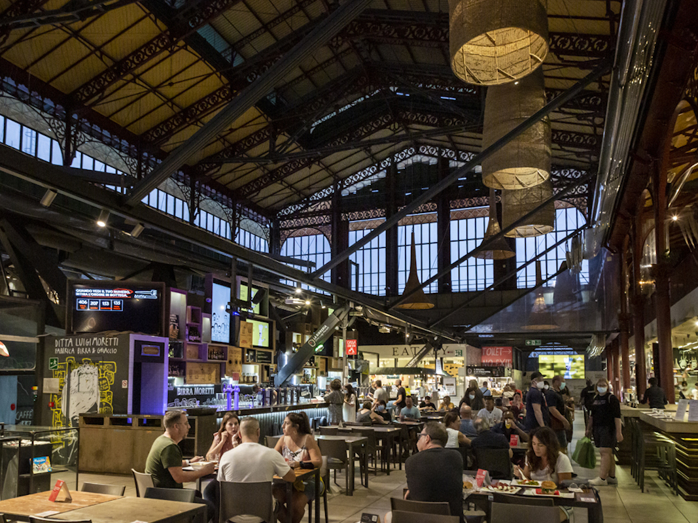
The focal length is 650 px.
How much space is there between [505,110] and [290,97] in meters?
13.7

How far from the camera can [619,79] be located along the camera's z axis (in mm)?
6739

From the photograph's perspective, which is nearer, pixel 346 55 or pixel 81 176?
pixel 81 176

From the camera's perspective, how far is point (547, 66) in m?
14.0

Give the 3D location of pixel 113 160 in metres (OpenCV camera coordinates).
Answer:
(-6.68, -2.87, 18.35)

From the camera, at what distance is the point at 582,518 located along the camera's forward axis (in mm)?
6387

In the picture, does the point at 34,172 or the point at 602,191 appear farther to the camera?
the point at 602,191

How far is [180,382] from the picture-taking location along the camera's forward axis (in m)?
13.4

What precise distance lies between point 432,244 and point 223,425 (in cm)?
2401

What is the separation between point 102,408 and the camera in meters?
9.95

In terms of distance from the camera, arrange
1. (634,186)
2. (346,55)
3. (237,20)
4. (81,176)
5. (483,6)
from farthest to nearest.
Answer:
(346,55)
(237,20)
(634,186)
(81,176)
(483,6)

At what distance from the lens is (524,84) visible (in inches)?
295

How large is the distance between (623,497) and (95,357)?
7.78 meters

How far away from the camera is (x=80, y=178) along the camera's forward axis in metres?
6.00

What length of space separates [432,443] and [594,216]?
9.59 metres

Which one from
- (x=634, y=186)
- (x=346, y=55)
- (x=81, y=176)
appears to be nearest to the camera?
(x=81, y=176)

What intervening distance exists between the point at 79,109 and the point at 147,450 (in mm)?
9771

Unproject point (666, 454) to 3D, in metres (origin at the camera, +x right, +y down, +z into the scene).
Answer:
(4.13, 2.52, 8.49)

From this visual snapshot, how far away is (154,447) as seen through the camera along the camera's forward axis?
16.7ft

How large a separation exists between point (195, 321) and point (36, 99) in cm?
653

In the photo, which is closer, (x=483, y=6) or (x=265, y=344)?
(x=483, y=6)

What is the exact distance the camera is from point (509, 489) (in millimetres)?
4705

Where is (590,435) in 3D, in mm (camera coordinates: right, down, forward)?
(4171, 3001, 11247)
